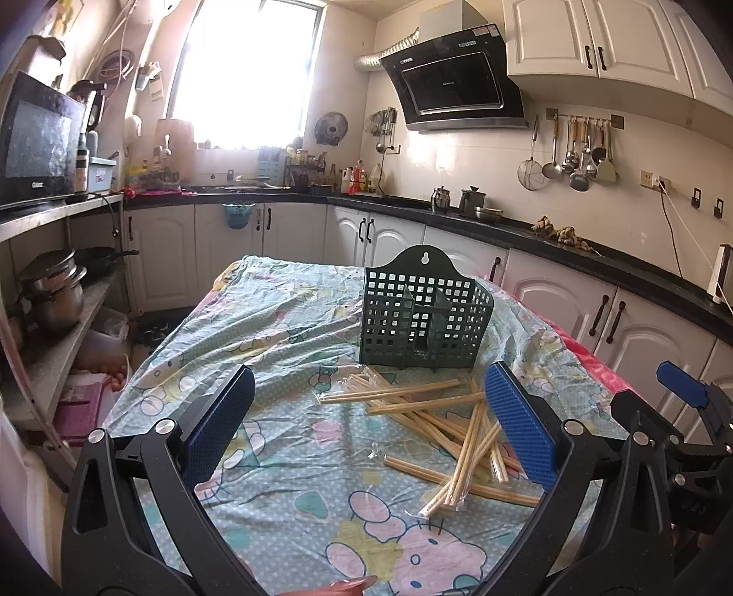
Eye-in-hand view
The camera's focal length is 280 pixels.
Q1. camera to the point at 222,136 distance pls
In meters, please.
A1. 1.656 m

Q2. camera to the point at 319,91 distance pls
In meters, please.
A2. 1.899 m

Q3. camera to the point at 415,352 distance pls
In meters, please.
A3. 0.387 m

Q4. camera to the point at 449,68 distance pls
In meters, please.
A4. 1.156 m

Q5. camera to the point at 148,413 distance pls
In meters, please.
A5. 0.220 m

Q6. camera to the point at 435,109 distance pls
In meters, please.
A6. 1.471 m

